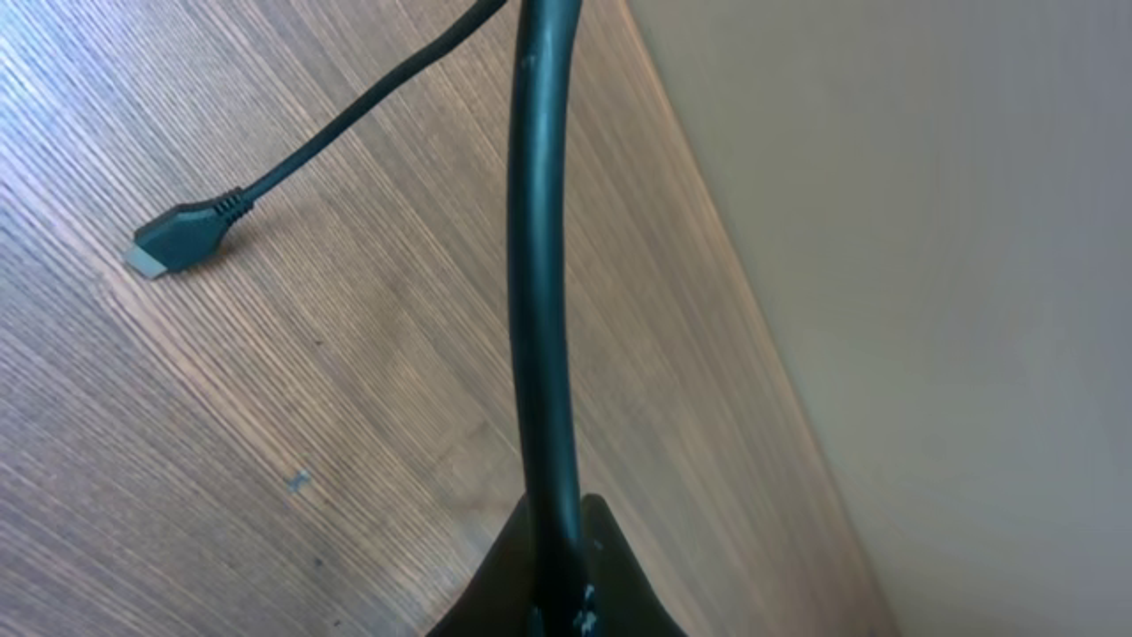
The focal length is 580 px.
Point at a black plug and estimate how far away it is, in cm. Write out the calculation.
Location: (179, 237)
Endpoints: (175, 208), (204, 256)
Span in pixels = √((204 − 175)² + (256 − 208)²) = 56 px
True span ≈ 2.1 cm
Depth = focal length × true span ÷ span in pixels = 580 × 2.1 ÷ 56 = 21.8 cm
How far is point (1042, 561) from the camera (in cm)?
52.7
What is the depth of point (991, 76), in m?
0.326
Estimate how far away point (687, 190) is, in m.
0.465
